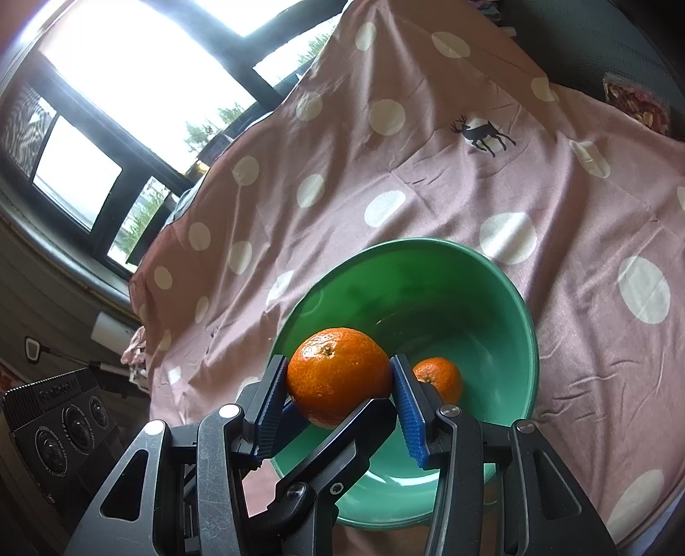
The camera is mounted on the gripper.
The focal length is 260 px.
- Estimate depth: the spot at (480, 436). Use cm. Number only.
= 6.3
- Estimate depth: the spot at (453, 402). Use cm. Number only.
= 16.5
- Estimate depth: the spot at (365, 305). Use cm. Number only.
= 26.0
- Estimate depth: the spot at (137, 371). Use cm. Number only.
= 69.1
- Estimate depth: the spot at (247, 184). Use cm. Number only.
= 51.9
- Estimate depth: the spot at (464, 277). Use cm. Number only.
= 18.0
